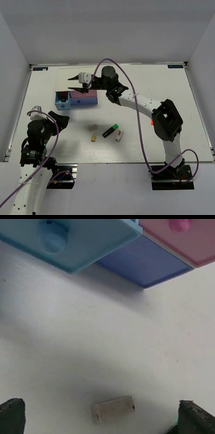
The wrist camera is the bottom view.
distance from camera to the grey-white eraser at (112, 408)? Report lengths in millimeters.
The depth is 347 millimeters.

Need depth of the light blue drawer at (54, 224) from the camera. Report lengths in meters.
Around 0.185 meters.

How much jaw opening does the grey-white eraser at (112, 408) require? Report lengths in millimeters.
Around 21 millimeters, I'd say.

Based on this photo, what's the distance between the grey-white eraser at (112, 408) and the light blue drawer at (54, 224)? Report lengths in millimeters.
Approximately 209 millimeters.

